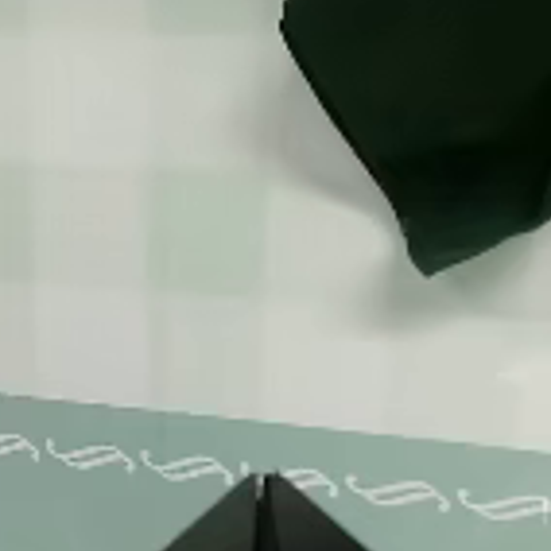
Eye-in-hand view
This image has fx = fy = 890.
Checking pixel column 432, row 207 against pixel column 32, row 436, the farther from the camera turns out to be pixel column 32, row 436.
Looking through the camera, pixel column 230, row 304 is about 0.297 m away.
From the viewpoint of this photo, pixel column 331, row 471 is 0.297 m away.
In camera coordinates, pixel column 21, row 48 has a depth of 0.299 m.
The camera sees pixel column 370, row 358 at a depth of 0.289 m.
